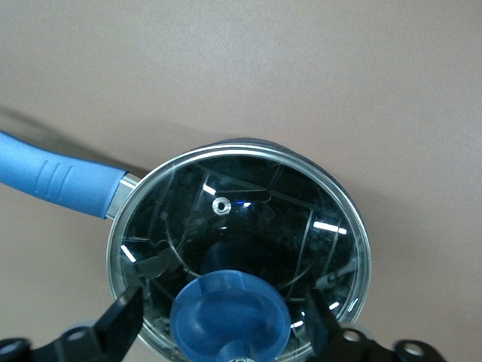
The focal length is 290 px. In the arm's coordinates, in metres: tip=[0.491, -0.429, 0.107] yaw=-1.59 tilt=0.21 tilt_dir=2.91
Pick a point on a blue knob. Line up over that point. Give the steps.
Blue knob: pixel (229, 313)
Going straight down, the gripper lands at: (225, 294)
Gap right in the image ~ 0.004 m
Gap up in the image ~ 0.001 m
Image right, in the arm's axes = (cos(yaw), sin(yaw)) = (cos(-1.59), sin(-1.59)) = (-0.019, -1.000)
Image up, in the arm's axes = (-sin(yaw), cos(yaw)) = (1.000, -0.019)
Move = gap right * image right + gap up * image up = 0.004 * (-0.019, -1.000) + 0.001 * (1.000, -0.019) = (0.001, -0.004) m
New position = tip + move = (0.491, -0.429) + (0.001, -0.004) = (0.492, -0.433) m
Distance to move = sqrt(0.001**2 + (-0.004)**2) = 0.004 m
Lined up to begin with (within 0.02 m)? 0.004 < 0.02, so yes
